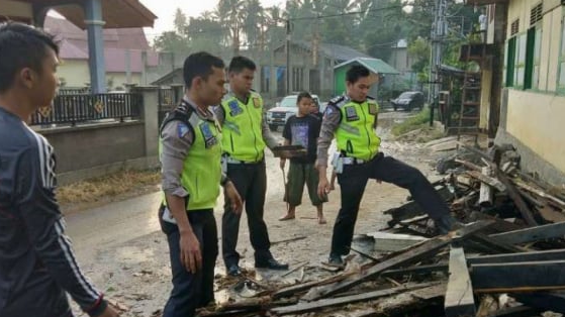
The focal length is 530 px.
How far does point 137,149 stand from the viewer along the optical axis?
1192 centimetres

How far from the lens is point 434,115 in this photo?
25667mm

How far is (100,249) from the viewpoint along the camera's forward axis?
6.36 metres

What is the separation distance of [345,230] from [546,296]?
285 centimetres

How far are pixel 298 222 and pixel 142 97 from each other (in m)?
6.13

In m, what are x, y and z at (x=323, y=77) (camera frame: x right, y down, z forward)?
(3.83, -7.52, 48.75)

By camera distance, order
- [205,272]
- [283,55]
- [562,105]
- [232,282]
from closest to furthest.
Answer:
1. [205,272]
2. [232,282]
3. [562,105]
4. [283,55]

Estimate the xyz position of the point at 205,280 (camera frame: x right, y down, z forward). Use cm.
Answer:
(-56, 88, 380)

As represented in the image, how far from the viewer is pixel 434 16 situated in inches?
1207

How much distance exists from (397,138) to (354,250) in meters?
16.5

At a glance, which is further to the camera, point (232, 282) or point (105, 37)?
point (105, 37)

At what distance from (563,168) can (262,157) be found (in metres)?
4.18

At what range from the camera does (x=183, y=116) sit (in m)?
3.34

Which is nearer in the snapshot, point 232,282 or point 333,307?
point 333,307

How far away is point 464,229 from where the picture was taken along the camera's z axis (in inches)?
168

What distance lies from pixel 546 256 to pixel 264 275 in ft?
9.63

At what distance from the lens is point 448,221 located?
5079 millimetres

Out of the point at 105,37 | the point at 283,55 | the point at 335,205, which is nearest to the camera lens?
the point at 335,205

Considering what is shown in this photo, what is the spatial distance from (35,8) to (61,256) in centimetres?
1333

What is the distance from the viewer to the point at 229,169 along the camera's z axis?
512cm

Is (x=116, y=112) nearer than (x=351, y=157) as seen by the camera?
No

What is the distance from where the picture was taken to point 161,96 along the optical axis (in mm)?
13433

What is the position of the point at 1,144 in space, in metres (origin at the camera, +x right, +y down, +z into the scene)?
(-0.95, -0.05, 1.79)
